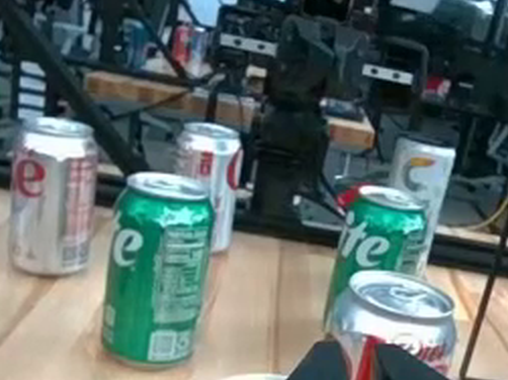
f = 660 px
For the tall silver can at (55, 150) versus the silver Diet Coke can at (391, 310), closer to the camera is the silver Diet Coke can.
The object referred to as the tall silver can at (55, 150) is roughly 0.126m long.
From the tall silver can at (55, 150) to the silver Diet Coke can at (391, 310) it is 0.337m.
